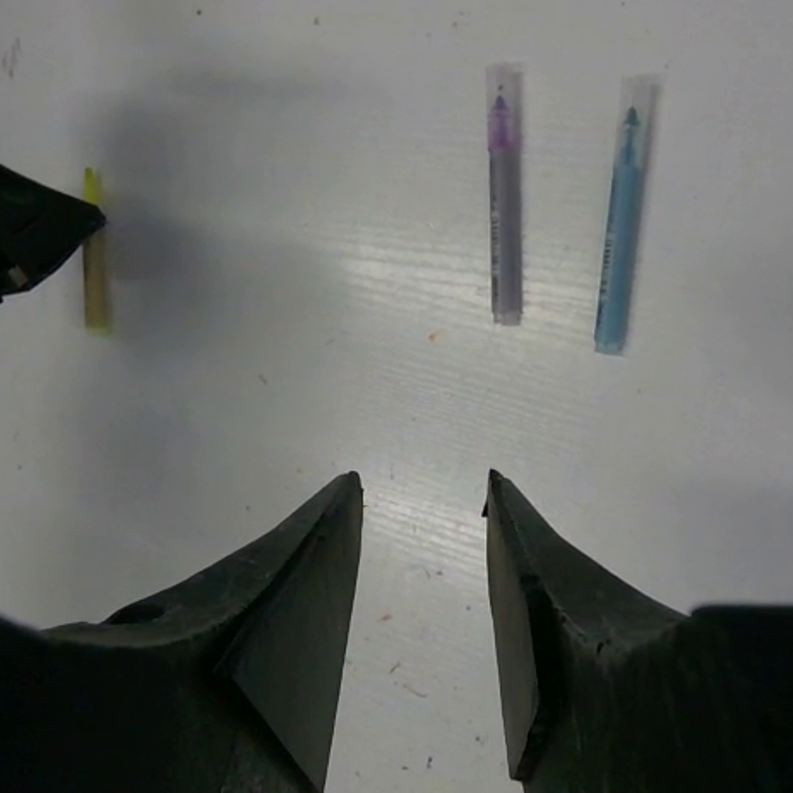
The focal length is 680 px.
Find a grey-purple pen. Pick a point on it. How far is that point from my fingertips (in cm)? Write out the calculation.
Where the fingertips would meet: at (420, 491), depth ≈ 14.9 cm
Grey-purple pen: at (506, 77), depth ≈ 31.5 cm
Ahead = object depth - fingertip depth = 31.5 - 14.9 = 16.6 cm
Right of the fingertips ≈ 3.4 cm
Down from the fingertips ≈ -17.3 cm
Distance = √(ahead² + right² + down²) = √(16.6² + 3.4² + (-17.3)²) = 24.2 cm
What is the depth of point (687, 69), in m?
0.28
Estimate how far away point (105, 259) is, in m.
0.43
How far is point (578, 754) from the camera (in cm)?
6.2
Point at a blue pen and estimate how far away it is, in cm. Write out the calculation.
Position in the image: (620, 249)
Opposite edges: (608, 353), (635, 108)
Apparent size = √((635 - 608)² + (353 - 108)²) = 246 px
Physical size ≈ 10.8 cm
Distance = focal length · physical size / apparent size = 680 · 10.8 / 246 = 29.9 cm
